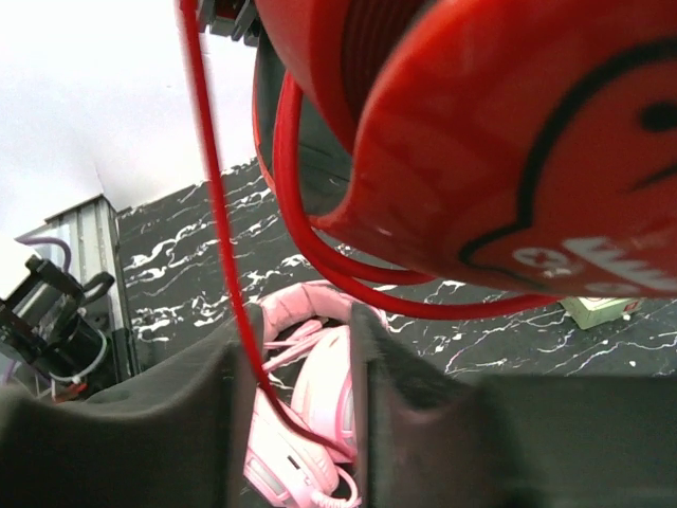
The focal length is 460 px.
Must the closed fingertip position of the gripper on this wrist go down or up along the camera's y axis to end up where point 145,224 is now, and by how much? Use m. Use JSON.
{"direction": "up", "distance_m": 0.062}

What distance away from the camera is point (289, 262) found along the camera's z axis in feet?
1.819

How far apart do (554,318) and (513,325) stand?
0.129 ft

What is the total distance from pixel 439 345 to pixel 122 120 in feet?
1.819

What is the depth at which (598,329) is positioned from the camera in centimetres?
42.1

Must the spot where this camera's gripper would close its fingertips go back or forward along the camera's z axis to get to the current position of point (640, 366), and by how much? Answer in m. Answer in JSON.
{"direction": "forward", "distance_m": 0.243}

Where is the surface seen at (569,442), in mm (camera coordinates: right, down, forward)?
(16, 13, 31)

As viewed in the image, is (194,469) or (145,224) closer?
(194,469)

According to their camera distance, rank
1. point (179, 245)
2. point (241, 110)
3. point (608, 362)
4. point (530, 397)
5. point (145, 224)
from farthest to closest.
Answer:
1. point (241, 110)
2. point (145, 224)
3. point (179, 245)
4. point (608, 362)
5. point (530, 397)

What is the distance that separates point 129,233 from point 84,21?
280mm

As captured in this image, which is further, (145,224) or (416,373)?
(145,224)

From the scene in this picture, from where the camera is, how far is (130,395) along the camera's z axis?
2.86 inches

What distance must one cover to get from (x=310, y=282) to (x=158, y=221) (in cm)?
30.6

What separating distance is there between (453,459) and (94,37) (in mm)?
705

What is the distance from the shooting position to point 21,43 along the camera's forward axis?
561 millimetres

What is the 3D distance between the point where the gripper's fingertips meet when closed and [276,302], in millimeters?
322

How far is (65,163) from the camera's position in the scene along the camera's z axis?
0.674 m

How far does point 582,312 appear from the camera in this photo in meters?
0.413

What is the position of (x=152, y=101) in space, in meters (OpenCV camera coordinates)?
(-0.275, -0.226, 0.671)

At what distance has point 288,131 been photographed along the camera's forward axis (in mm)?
73

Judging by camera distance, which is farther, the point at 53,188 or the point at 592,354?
the point at 53,188

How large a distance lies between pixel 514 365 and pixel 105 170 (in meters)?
0.643

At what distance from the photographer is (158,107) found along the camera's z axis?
26.77 inches

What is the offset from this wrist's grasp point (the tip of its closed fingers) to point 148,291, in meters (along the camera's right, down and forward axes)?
(-0.227, 0.028, 0.418)

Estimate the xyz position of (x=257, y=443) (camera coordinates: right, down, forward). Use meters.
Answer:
(-0.055, 0.128, 0.305)

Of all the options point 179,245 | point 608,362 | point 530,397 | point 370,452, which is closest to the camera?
point 530,397

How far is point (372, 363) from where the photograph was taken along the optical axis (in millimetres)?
94
